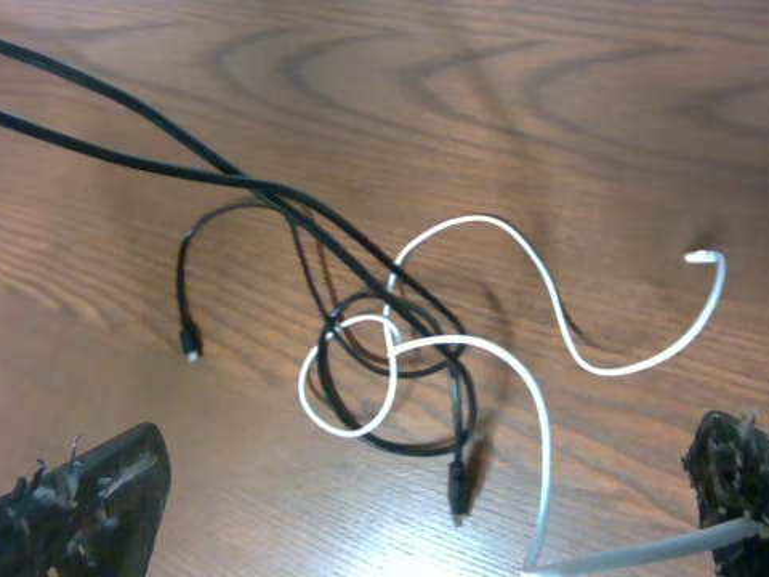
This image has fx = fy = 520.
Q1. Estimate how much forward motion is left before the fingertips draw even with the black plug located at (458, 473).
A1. Something like 6.6in.

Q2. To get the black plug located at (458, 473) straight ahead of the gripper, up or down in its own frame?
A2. Go down.

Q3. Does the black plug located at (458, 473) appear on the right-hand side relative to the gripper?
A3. Yes.

